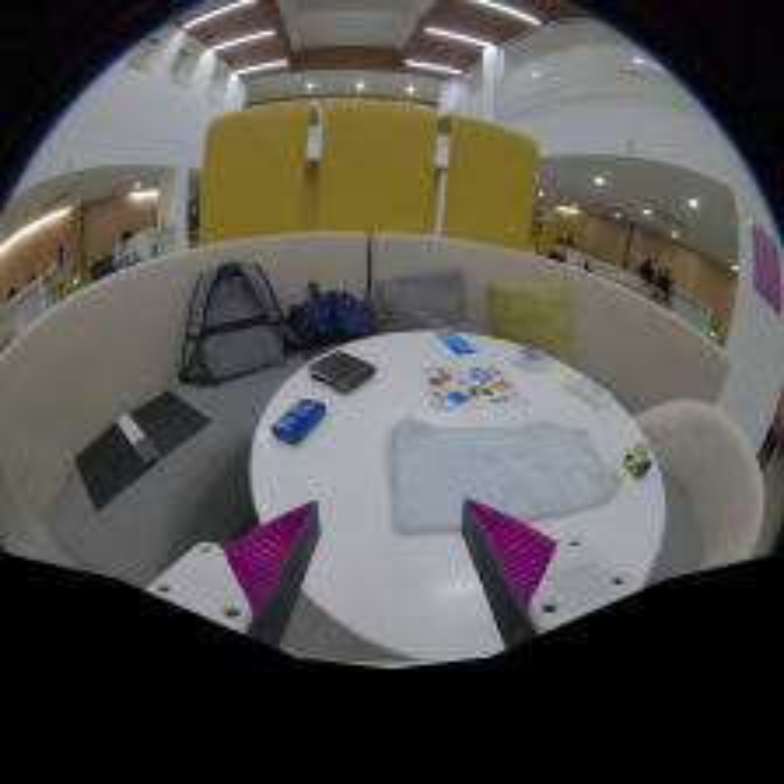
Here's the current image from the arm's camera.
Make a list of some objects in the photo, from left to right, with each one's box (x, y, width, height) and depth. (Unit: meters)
gray backpack: [178, 262, 123, 123]; 1.040 m
blue packet: [270, 399, 56, 45]; 0.472 m
dark blue bag: [290, 284, 84, 62]; 1.206 m
black wallet: [308, 350, 70, 42]; 0.619 m
gray pillow: [374, 266, 102, 66]; 1.277 m
light blue towel: [388, 420, 232, 112]; 0.428 m
sticker sheet: [424, 368, 101, 42]; 0.637 m
blue card: [434, 332, 42, 22]; 0.821 m
yellow green pillow: [490, 284, 80, 80]; 1.287 m
yellow and blue box: [623, 441, 28, 39]; 0.423 m

